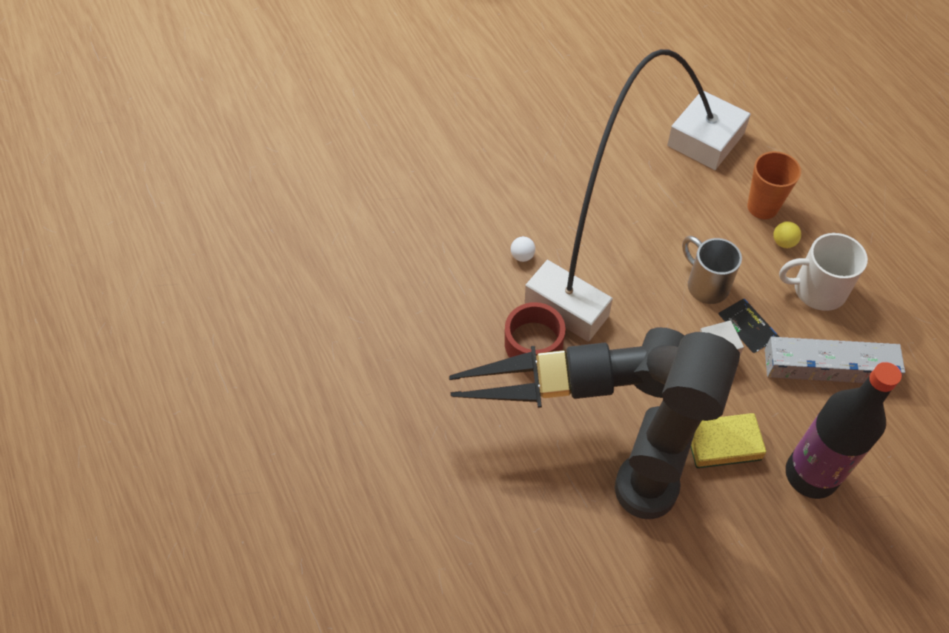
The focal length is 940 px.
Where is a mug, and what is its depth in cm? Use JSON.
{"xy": [835, 262], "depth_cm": 149.6}
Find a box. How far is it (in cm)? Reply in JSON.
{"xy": [828, 359], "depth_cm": 139.0}
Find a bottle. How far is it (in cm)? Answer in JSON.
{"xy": [841, 435], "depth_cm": 116.3}
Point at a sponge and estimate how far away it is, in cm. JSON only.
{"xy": [727, 442], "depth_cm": 133.5}
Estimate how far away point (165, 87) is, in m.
1.762
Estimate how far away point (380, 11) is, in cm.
186.2
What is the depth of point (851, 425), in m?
1.149
